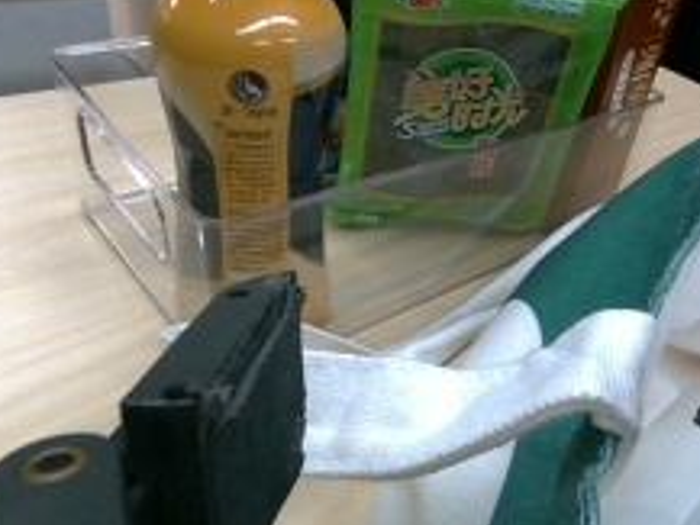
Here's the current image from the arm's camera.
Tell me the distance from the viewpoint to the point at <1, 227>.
Approx. 342 mm.
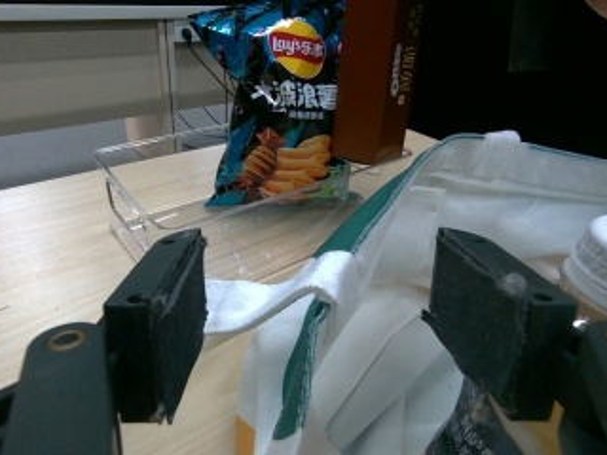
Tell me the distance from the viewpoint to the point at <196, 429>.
Approx. 227 mm.
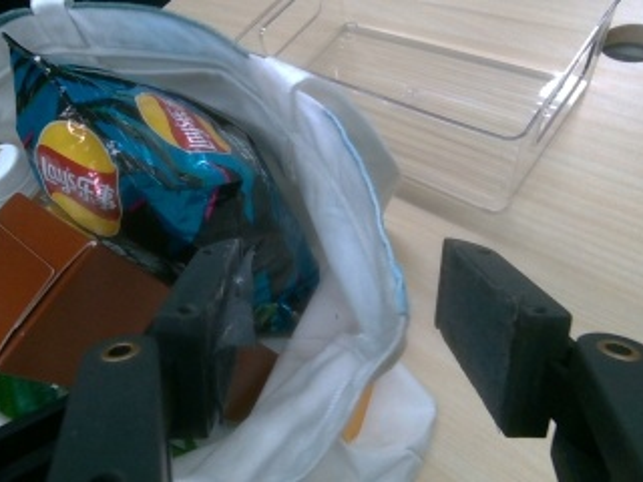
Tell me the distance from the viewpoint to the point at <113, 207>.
Approx. 169 mm.
